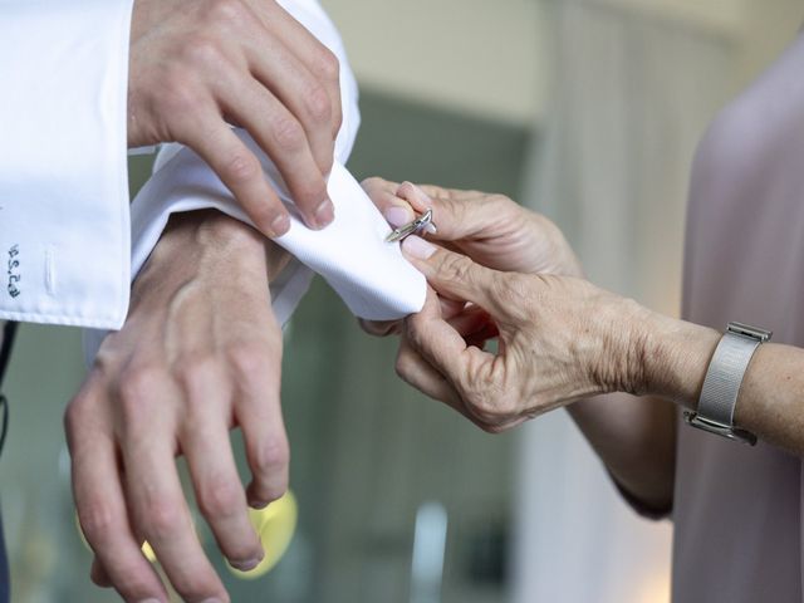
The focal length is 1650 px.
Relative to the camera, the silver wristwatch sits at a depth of 773 mm.
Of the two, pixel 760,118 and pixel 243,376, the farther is pixel 760,118.
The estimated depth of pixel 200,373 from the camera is 667 mm.
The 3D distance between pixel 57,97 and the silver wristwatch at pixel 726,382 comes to 332 mm.
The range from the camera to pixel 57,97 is 696 mm.
